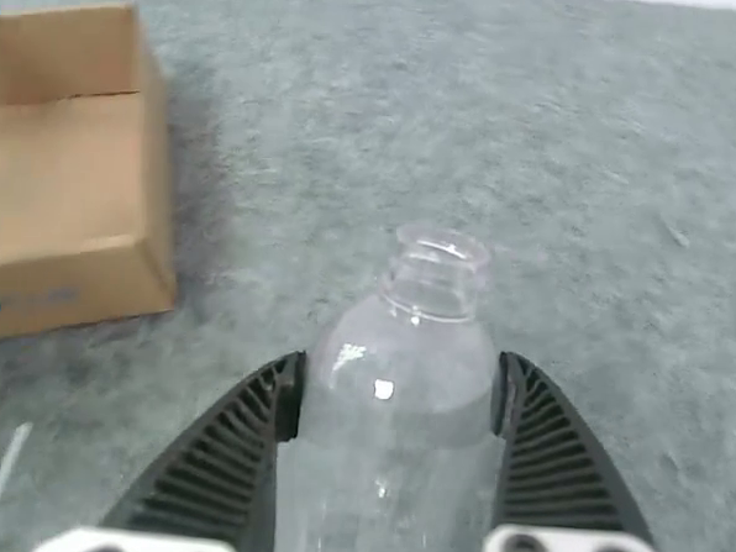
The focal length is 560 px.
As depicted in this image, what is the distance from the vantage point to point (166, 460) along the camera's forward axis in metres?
0.093

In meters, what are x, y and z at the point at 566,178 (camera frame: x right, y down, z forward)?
(0.099, -0.049, 0.279)

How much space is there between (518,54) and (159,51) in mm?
208

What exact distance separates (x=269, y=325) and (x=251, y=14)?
0.694 feet

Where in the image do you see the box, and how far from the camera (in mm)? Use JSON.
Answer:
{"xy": [68, 185], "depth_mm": 277}

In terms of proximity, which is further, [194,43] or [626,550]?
[194,43]

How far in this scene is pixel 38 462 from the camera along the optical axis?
210mm

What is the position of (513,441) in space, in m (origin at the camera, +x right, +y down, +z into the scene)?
(0.026, 0.030, 0.103)

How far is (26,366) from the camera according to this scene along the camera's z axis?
228 mm

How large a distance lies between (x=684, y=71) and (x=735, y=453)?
217 mm

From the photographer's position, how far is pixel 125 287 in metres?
0.221

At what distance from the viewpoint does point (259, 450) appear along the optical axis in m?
0.101

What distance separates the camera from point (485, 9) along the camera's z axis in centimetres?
34.5

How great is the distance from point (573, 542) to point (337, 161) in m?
0.234

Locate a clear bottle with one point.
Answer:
(408, 371)

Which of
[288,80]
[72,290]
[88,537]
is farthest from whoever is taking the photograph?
[288,80]

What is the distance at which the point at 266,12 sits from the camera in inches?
13.60

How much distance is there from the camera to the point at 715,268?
25.4 cm

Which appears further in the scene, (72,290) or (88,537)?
(72,290)
